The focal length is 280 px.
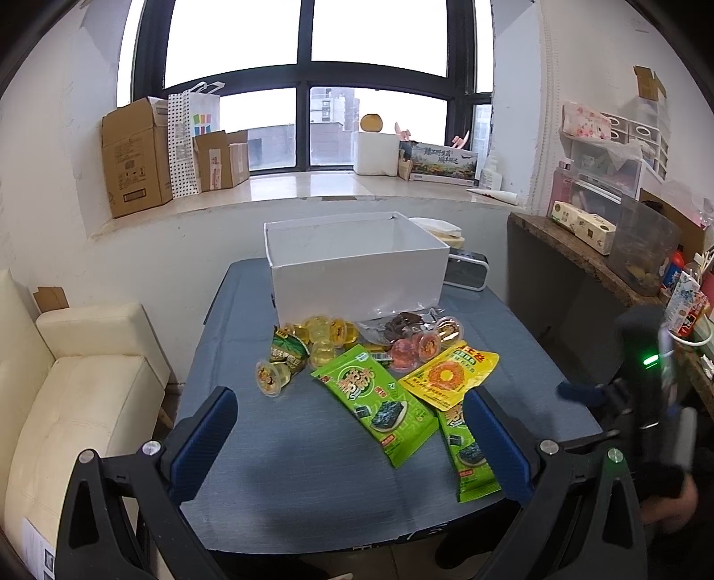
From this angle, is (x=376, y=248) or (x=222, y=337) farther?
(x=376, y=248)

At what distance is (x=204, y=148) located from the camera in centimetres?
71.3

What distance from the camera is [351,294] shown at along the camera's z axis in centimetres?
41.3

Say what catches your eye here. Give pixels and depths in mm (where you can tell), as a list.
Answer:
- cluttered shelf (603, 250)
- blue-grey table (290, 446): 269 mm
- black clock (467, 270): 527 mm
- open white box (357, 263): 386 mm
- yellow pack (451, 372): 337 mm
- cream sofa (80, 379)

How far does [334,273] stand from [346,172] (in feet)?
2.764

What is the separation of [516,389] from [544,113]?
87.6 cm

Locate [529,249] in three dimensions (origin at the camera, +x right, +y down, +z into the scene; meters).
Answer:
(0.666, -0.221, 0.856)

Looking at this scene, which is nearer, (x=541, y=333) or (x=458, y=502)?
(x=458, y=502)

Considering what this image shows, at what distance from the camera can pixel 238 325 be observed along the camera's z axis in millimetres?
434

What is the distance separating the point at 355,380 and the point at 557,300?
1239 millimetres

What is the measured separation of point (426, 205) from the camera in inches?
28.06

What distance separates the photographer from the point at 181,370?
0.898 meters

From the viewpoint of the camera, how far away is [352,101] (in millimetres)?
960

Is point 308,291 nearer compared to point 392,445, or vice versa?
point 392,445

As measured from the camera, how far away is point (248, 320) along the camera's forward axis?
447 mm

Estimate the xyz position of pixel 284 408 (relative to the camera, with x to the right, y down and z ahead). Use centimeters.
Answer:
(-8.1, 12.1, 31.0)

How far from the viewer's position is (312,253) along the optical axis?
1.863 ft

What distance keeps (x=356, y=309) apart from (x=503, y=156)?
2.914 ft
